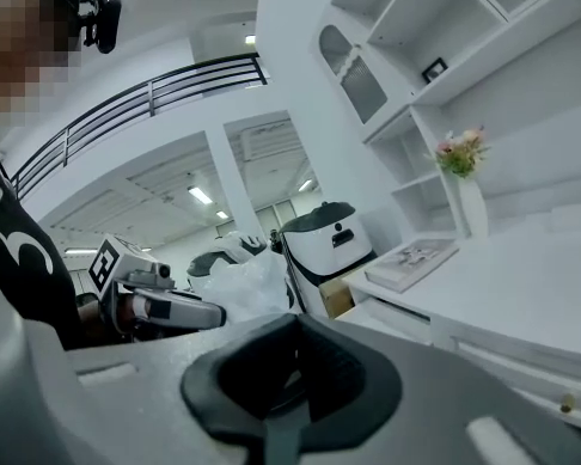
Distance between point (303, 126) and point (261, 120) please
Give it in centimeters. 56.3 centimeters
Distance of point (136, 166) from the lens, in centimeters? 176.6 centimeters
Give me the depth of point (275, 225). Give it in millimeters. 4243 millimeters
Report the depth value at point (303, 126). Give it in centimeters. 181.0 centimeters
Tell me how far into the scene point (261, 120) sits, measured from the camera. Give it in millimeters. 1975 millimeters
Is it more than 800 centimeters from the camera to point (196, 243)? nope
